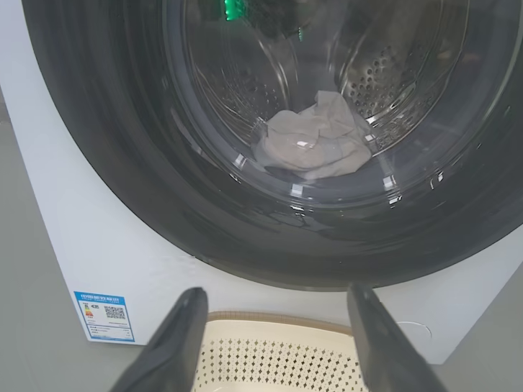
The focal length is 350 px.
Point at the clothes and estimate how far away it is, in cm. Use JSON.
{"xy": [315, 142], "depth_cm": 38.2}
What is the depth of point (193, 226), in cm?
34.1
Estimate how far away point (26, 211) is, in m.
0.683
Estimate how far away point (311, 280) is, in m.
0.377
